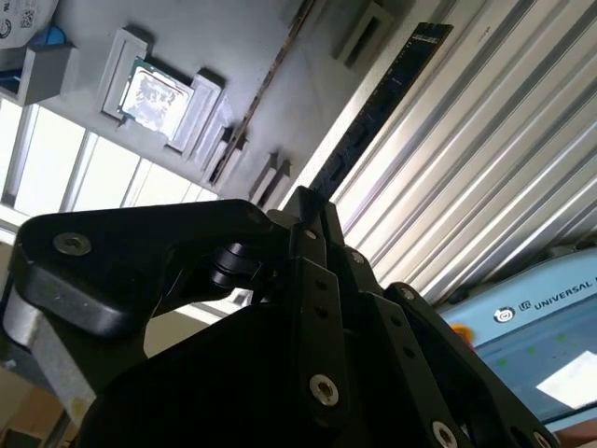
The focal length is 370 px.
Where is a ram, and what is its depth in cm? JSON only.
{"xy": [378, 106], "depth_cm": 14.3}
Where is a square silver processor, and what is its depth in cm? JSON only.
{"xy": [154, 92], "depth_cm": 22.4}
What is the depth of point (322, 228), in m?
0.134
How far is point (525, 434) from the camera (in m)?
0.074
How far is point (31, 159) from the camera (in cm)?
26.3
